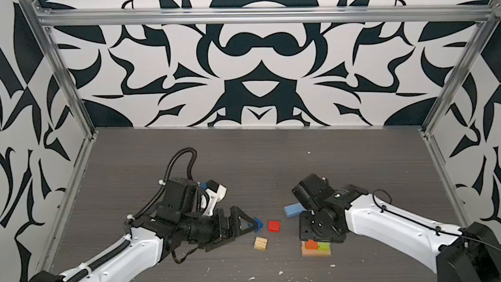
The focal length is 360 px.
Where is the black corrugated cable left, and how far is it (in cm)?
(122, 242), 57.1 cm
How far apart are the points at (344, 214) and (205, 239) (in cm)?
29.5
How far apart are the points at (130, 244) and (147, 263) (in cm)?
5.5
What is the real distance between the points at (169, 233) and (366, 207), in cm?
34.8
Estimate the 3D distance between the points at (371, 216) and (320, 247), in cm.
35.3
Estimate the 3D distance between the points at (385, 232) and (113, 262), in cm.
42.1
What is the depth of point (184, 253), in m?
0.743
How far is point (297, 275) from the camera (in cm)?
90.9
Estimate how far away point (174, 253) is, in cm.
72.3
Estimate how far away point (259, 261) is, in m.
0.936
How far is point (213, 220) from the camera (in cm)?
76.9
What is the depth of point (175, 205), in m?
0.692
